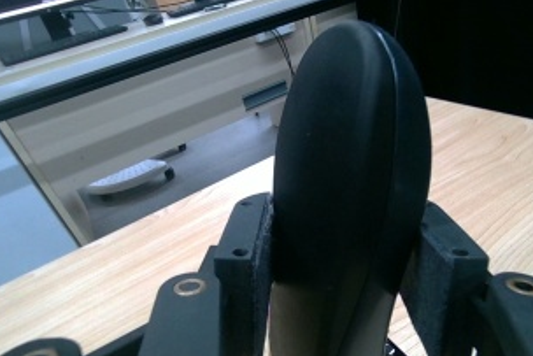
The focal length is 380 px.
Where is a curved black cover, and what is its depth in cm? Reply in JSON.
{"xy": [353, 139], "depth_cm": 7.7}
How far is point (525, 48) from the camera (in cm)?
121.3
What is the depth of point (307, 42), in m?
1.582
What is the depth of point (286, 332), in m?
0.099
